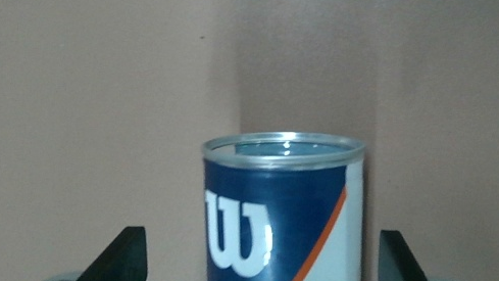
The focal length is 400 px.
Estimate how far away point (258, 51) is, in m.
0.224
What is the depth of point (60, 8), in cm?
23.9
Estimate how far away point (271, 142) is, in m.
0.221
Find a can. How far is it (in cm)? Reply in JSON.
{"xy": [283, 190], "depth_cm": 15.3}
